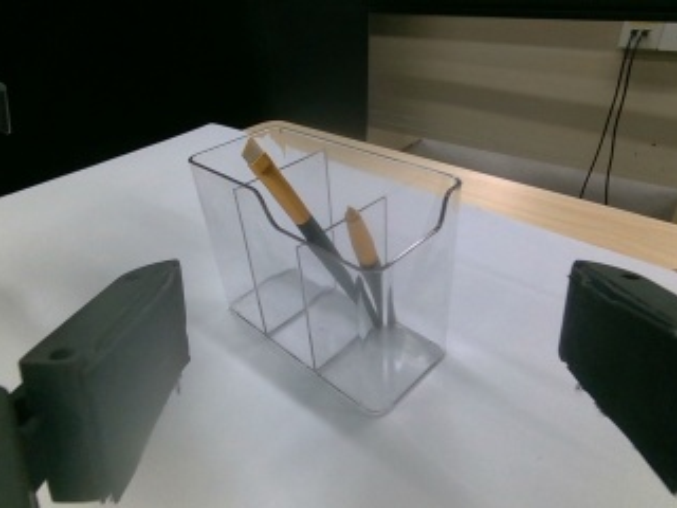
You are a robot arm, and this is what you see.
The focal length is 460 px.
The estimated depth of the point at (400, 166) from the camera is 0.212 m.
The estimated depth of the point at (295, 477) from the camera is 0.192 m.
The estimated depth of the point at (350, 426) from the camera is 0.211 m.
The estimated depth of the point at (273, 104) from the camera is 1.087 m.
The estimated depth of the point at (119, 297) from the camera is 0.067 m.
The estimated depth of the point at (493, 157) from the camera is 1.516 m.
